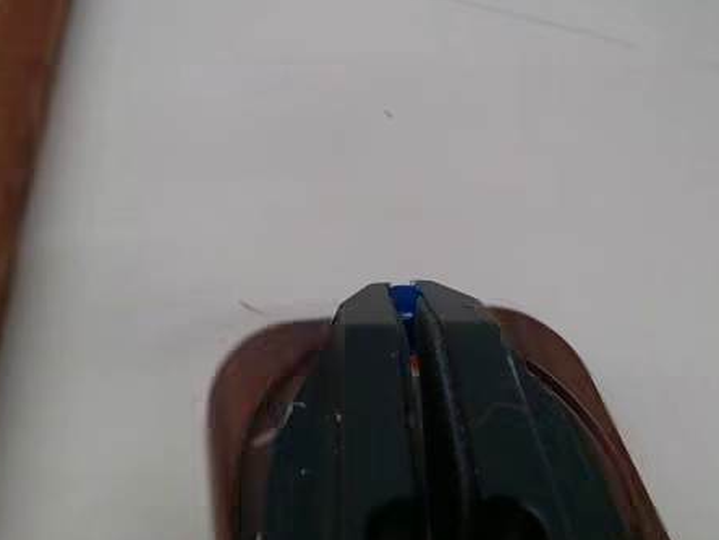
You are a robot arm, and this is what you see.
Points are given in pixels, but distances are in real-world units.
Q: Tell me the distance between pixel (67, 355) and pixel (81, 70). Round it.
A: Close to 10 centimetres.
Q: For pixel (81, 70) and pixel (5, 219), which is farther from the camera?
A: Pixel (81, 70), by depth.
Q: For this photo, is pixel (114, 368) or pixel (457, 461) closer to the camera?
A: Pixel (457, 461), I think.
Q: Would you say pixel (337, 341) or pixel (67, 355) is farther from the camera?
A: Pixel (67, 355) is farther.
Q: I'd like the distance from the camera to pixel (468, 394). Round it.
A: 7 centimetres or so.
